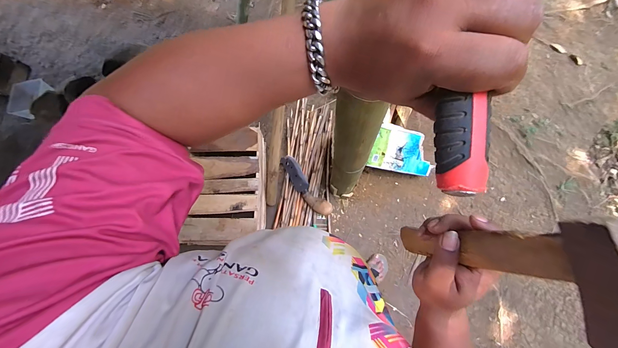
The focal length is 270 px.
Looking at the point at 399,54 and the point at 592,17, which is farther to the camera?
the point at 592,17

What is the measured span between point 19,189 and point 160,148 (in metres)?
0.088

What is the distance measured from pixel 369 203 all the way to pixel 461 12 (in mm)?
1333

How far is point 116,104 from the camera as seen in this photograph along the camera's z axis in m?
0.213

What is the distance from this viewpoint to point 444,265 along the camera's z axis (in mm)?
278

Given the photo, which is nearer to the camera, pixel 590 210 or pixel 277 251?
pixel 277 251

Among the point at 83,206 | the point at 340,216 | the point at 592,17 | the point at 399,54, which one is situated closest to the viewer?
the point at 399,54

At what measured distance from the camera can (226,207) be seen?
4.012 feet

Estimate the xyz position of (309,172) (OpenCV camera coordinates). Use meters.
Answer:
(0.001, -0.008, 1.403)

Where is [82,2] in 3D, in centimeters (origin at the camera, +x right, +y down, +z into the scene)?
(-156.6, -118.7, 185.0)

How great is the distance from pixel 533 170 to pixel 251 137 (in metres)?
1.523

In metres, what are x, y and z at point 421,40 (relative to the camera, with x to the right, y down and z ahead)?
(0.058, -0.069, 0.138)

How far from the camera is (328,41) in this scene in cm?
18.7

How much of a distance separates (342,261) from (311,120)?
3.803 ft

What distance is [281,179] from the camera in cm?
144.1

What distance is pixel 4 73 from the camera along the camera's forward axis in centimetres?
162.6

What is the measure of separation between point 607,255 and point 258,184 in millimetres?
1166

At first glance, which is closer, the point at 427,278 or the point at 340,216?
the point at 427,278

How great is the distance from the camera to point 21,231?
0.157 meters

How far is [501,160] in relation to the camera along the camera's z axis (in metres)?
1.547

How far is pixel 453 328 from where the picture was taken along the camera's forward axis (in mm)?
321

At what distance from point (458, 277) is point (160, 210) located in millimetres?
294

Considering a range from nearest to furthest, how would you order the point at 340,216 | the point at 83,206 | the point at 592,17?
the point at 83,206 < the point at 340,216 < the point at 592,17
